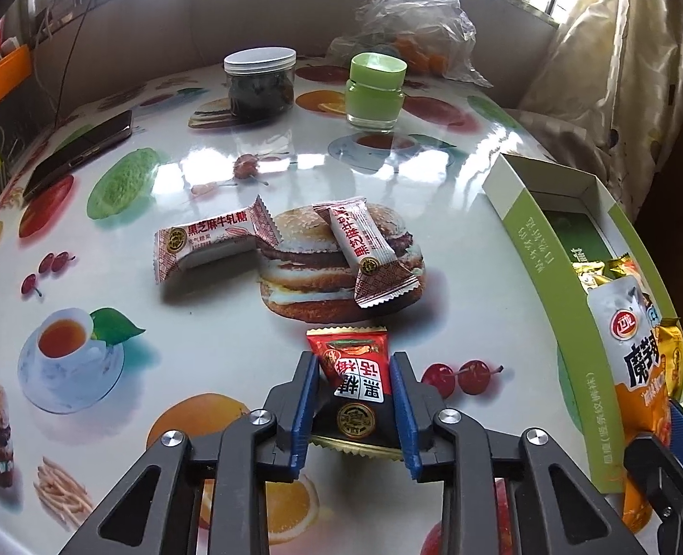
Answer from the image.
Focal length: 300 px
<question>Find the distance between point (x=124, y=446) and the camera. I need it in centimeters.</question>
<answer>9.5</answer>
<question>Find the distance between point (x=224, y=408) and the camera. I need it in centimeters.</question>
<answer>11.4</answer>
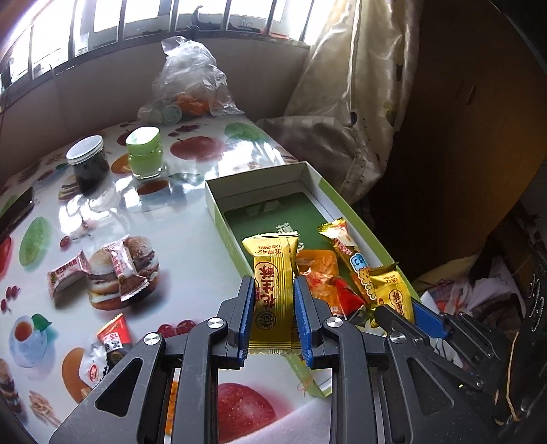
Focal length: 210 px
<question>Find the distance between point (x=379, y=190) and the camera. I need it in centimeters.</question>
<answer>81.3</answer>
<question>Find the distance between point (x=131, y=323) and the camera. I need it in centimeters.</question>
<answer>14.9</answer>
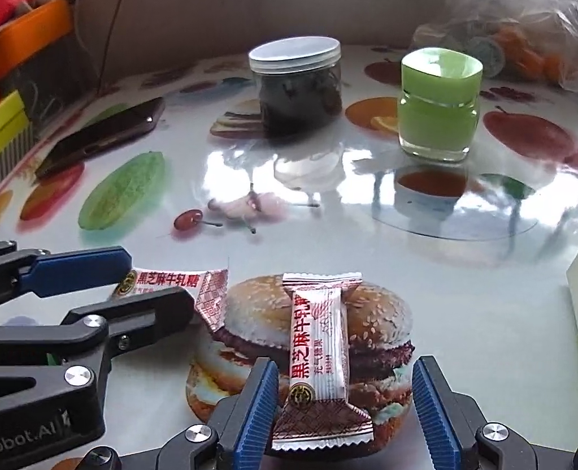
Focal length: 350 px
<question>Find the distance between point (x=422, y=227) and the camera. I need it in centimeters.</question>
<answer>17.1</answer>
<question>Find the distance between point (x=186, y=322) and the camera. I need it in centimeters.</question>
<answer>13.3</answer>
